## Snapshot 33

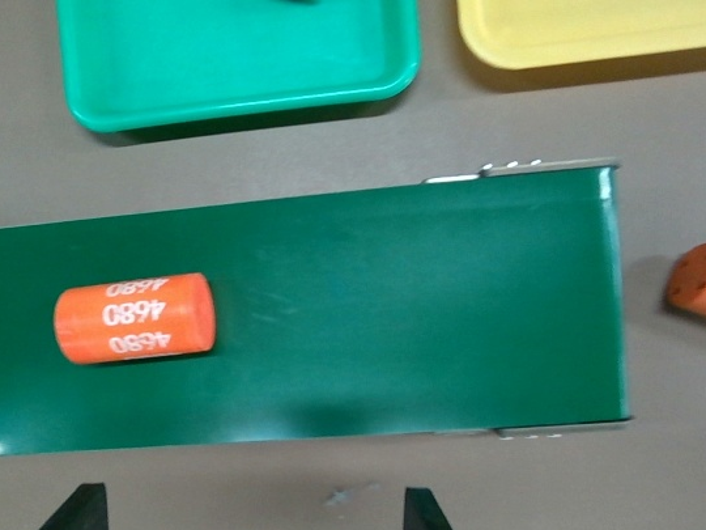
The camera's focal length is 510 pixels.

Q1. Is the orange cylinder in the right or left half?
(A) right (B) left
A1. B

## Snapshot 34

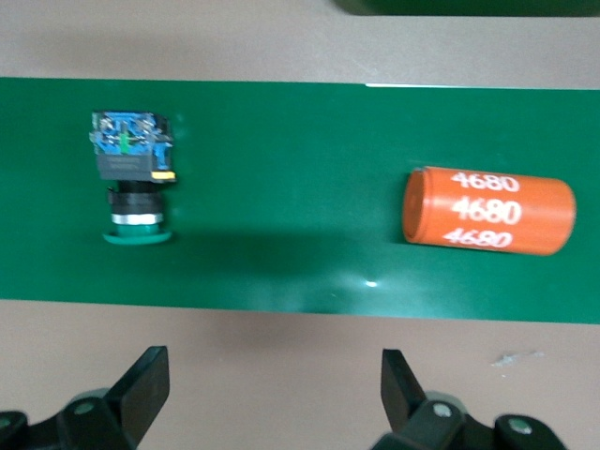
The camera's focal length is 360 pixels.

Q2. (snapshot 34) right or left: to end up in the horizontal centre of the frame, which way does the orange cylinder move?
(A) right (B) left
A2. B

